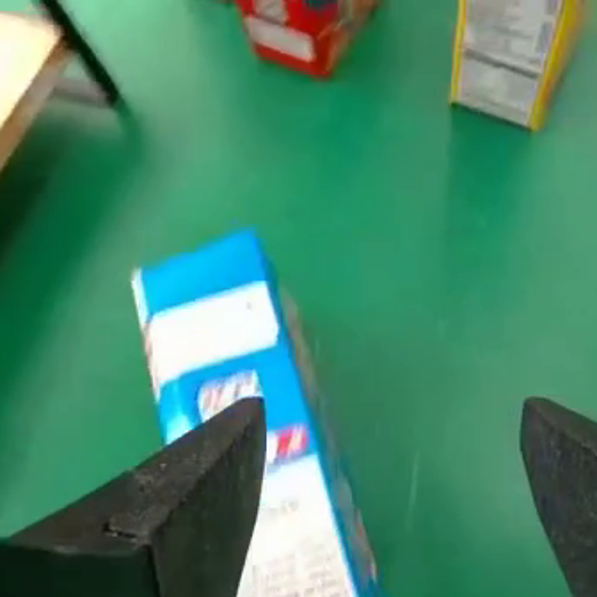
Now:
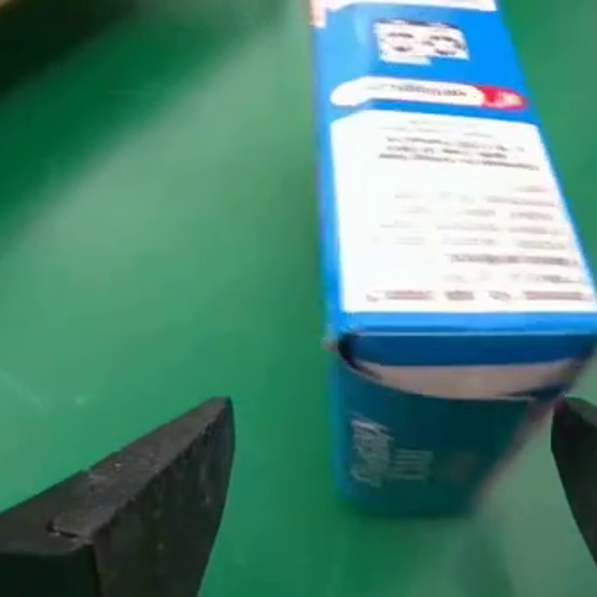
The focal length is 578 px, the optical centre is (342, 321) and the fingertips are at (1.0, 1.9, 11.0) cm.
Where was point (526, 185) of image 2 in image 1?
[312, 536]
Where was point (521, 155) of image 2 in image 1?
[308, 503]
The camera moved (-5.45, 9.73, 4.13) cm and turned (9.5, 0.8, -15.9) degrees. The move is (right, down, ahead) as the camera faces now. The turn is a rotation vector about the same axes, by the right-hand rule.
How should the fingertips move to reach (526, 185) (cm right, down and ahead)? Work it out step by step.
Match in image 1: (312, 536)
Lens distortion: small
Corrected for the turn = (312, 536) rotated by (-9.5, -0.8, 15.9) degrees = (225, 633)
Disparity in y = 633 - 185 = 448 px
Pixels from centre = 633 - 321 = 312 px
Depth = (focal length * move down - pixels from centre * move ahead) / disparity = (578 * 9.73 - 312 * 4.13) / 448 = (5623.94 - 1288.56) / 448 = 4335.38 / 448 = 9.7 cm
Right of the camera = (x - centre x) * depth / focal length = (526 - 342) * 9.7 / 578 = 3.1 cm
Down from the camera = (y - centre y) * depth / focal length = (185 - 321) * 9.7 / 578 = -2.3 cm
From the fingertips = (right, down, depth) - fingertips = (3.1, -2.3, 9.7) - (1.0, 1.9, 11.0) = (2.1, -4.2, -1.3) cm
Between the fingers? no
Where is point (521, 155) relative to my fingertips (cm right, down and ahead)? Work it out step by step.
Match in image 1: (308, 503)
Lens distortion: small
Corrected for the turn = (308, 503) rotated by (-9.5, -0.8, 15.9) degrees = (232, 595)
Disparity in y = 595 - 155 = 440 px
Pixels from centre = 595 - 321 = 274 px
Depth = (focal length * move down - pixels from centre * move ahead) / disparity = (578 * 9.73 - 274 * 4.13) / 440 = (5623.94 - 1131.62) / 440 = 4492.32 / 440 = 10.2 cm
Right of the camera = (x - centre x) * depth / focal length = (521 - 342) * 10.2 / 578 = 3.2 cm
Down from the camera = (y - centre y) * depth / focal length = (155 - 321) * 10.2 / 578 = -2.9 cm
From the fingertips = (right, down, depth) - fingertips = (3.2, -2.9, 10.2) - (1.0, 1.9, 11.0) = (2.2, -4.8, -0.8) cm
Between the fingers? no
